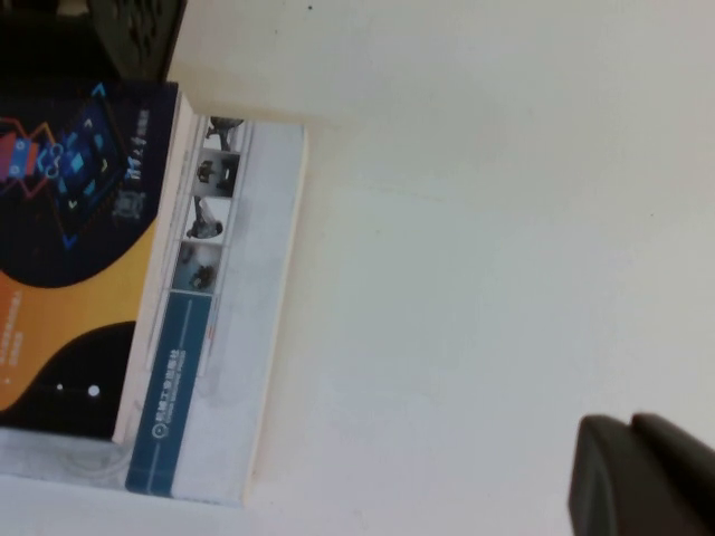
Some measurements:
<question>Judge whether the point at x=447, y=292 lies more than 200 mm away from the camera. Answer yes or no.</question>
<answer>Yes.</answer>
<question>Judge whether the point at x=439, y=68 lies more than 300 mm away from the camera. Answer yes or no.</question>
<answer>Yes.</answer>
<question>Judge whether the point at x=313, y=170 lies more than 880 mm away from the camera. Answer yes or no.</question>
<answer>No.</answer>
<question>Judge whether the point at x=110, y=391 lies more than 210 mm away from the camera. Answer yes or no.</question>
<answer>Yes.</answer>
<question>Judge whether the point at x=369, y=58 lies more than 200 mm away from the camera. Answer yes or no.</question>
<answer>Yes.</answer>
<question>Judge whether the point at x=501, y=346 lies more than 190 mm away from the camera. Answer yes or no.</question>
<answer>Yes.</answer>
<question>300 mm — is the point at x=400, y=50 closer than that to the camera? Answer yes or no.</question>
<answer>No.</answer>
<question>distance the point at x=369, y=58 and the point at x=447, y=292
Give it in millimetres.</question>
<answer>Estimated: 153 mm.</answer>
